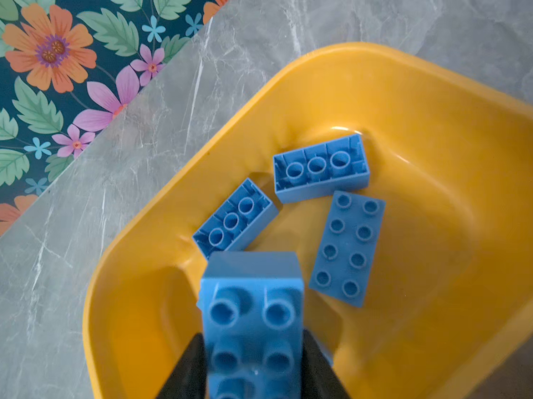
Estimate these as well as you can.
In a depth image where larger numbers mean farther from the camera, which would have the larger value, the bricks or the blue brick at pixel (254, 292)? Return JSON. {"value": "the bricks"}
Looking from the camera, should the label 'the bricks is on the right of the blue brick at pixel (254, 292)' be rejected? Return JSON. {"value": "no"}
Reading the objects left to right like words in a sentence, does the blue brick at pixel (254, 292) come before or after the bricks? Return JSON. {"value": "before"}
